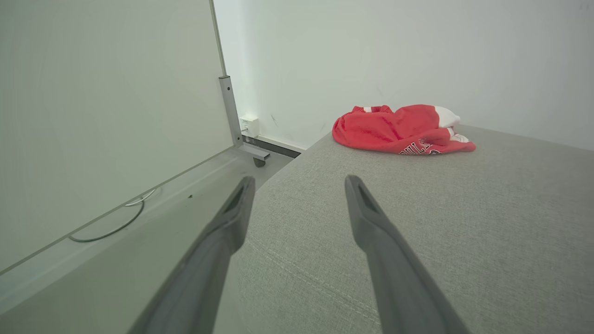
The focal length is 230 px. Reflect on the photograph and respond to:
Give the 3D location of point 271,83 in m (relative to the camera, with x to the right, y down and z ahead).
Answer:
(-0.112, -0.391, 0.927)

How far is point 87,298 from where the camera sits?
548 millimetres

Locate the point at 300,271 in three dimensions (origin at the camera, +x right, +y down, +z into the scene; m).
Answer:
(0.002, 0.105, 0.253)

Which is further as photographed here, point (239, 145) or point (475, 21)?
point (239, 145)

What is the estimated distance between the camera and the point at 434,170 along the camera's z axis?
33.6cm

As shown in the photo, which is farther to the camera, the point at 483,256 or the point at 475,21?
the point at 475,21

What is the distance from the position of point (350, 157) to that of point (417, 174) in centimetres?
11.0

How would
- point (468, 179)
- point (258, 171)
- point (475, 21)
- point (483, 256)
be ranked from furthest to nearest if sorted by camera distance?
1. point (258, 171)
2. point (475, 21)
3. point (468, 179)
4. point (483, 256)

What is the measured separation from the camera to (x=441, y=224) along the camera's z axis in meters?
0.26

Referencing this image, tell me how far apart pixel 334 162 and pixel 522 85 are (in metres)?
0.54

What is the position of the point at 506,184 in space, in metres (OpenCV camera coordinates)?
(0.280, 0.008, 0.296)

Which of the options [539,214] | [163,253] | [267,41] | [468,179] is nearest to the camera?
[539,214]

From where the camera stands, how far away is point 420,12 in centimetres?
57.1

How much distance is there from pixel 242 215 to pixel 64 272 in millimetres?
879

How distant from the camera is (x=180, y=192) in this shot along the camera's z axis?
0.91 meters

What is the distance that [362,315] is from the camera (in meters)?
0.21

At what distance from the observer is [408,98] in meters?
0.68

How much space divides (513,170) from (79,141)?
0.95 m

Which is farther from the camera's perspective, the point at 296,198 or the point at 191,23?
the point at 191,23

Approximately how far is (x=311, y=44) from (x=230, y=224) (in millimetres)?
835

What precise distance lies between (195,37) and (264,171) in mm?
555

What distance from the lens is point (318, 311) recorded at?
22.7 centimetres

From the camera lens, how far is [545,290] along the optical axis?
0.20 meters
